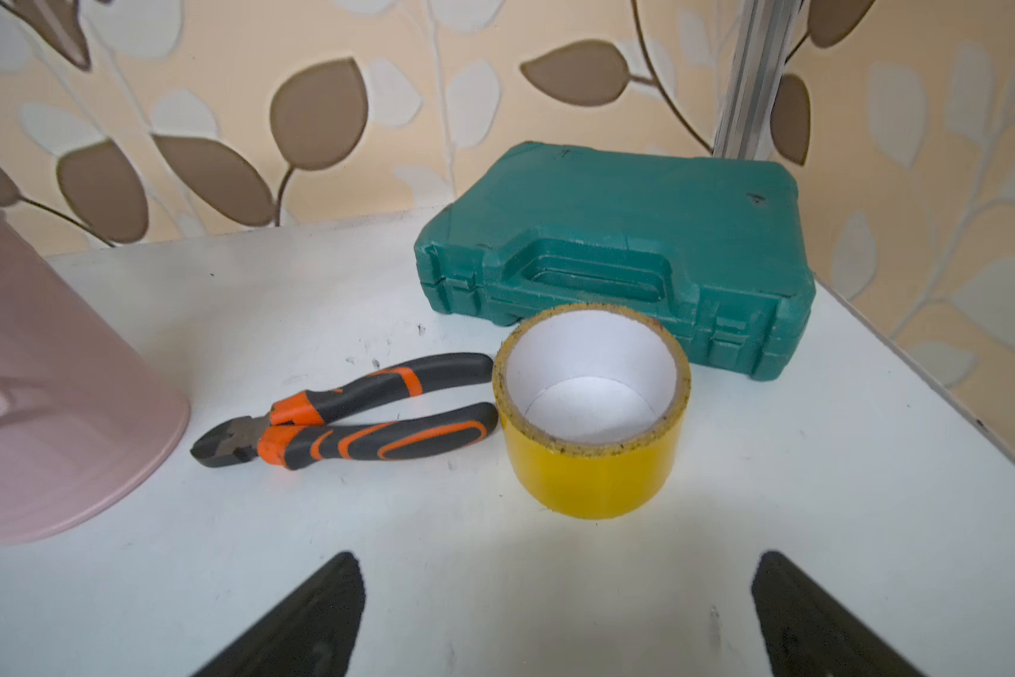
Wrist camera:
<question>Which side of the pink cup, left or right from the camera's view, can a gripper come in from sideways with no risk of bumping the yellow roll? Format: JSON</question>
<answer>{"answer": "left"}</answer>
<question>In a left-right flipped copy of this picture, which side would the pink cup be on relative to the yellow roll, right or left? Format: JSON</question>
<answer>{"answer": "right"}</answer>
